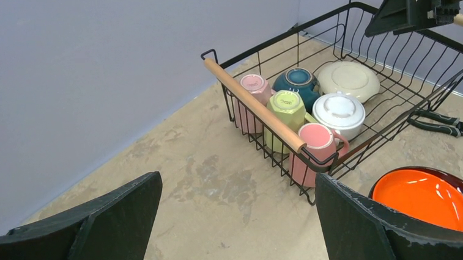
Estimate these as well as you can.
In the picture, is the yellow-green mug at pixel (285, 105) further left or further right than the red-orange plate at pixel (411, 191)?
Left.
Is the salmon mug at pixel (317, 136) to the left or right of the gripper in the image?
Right.
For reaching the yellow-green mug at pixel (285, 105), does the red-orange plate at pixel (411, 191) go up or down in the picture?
Up.
